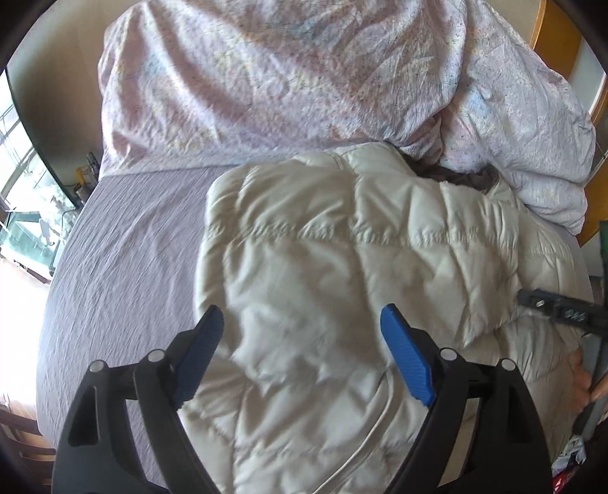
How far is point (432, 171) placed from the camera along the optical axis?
0.935ft

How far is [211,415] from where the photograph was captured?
0.415ft

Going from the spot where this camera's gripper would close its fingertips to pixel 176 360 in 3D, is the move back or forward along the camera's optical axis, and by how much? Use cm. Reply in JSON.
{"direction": "back", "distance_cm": 6.5}

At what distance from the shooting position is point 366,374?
0.480 feet

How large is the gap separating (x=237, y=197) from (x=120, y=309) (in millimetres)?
173

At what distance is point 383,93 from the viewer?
0.231m

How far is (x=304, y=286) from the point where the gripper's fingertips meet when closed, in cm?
2.2

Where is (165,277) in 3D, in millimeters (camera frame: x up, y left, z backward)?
(-29, 137, -203)

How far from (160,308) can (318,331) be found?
0.503ft

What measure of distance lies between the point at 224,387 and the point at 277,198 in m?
0.149

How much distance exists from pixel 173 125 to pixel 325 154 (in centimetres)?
21.9

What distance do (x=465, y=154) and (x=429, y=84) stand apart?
122 mm

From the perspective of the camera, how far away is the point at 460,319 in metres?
0.149

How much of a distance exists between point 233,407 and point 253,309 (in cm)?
7.6

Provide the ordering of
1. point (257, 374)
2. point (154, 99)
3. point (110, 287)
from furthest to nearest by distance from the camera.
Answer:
1. point (154, 99)
2. point (110, 287)
3. point (257, 374)

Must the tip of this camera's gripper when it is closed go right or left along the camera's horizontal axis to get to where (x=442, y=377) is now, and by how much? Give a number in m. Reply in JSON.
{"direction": "right", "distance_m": 0.047}

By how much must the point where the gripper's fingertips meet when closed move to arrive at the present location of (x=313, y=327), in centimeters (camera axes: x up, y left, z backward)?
(-1.5, -0.7, -1.1)

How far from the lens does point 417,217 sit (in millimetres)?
184

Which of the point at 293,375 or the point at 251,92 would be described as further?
the point at 251,92

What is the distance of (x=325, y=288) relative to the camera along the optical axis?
151mm

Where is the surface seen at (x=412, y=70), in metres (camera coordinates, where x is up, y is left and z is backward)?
(0.235, -0.145, -0.217)

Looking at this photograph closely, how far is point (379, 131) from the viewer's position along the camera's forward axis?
261 mm

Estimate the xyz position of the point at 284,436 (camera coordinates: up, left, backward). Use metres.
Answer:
(-0.124, 0.012, -0.117)

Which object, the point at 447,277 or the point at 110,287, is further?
the point at 110,287

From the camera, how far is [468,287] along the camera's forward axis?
157 millimetres

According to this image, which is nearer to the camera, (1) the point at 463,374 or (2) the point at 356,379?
(1) the point at 463,374

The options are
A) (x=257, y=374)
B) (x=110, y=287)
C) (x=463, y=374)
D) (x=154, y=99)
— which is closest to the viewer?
(x=463, y=374)
